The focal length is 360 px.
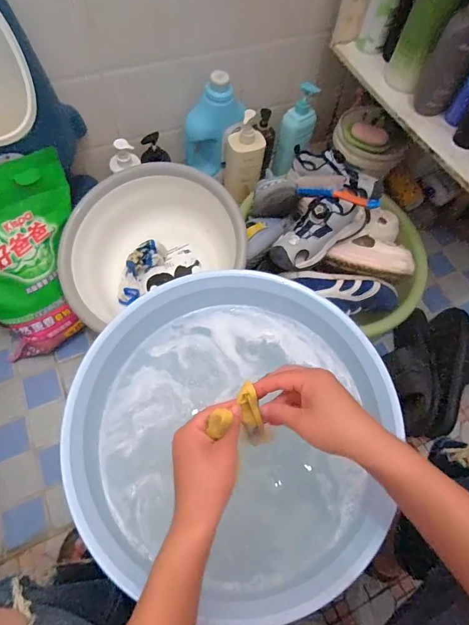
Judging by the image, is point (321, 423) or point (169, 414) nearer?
point (321, 423)

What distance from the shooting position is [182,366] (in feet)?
1.622

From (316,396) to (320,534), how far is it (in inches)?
7.66

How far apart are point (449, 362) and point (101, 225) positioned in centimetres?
75.0

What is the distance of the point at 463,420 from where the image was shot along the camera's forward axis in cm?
76.8

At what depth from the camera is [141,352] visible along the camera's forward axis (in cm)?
50.2

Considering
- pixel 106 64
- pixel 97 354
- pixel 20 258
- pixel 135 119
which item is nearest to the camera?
pixel 97 354

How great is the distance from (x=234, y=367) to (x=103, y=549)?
0.249 metres

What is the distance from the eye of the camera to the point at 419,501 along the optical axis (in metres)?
0.293

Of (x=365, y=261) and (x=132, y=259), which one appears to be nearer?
(x=365, y=261)

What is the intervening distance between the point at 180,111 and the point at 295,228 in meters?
0.441

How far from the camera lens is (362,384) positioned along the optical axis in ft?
1.574

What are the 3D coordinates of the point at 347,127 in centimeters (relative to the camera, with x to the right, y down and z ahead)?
(26.9, -43.8, 85.4)

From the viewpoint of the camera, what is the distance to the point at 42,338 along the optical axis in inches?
27.01

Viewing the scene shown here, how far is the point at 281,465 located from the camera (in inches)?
18.20

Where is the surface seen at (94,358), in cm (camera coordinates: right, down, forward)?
(-17.2, 5.7, 44.2)

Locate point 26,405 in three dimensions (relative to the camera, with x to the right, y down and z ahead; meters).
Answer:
(-0.410, 0.182, 0.708)

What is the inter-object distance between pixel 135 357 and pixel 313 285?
0.347 metres

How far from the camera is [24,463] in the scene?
2.219 ft

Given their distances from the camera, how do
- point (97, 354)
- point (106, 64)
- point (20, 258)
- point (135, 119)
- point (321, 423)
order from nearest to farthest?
point (321, 423) < point (97, 354) < point (20, 258) < point (106, 64) < point (135, 119)

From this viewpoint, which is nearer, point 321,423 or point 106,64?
point 321,423

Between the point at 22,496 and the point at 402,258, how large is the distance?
819mm

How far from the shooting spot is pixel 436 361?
27.98 inches
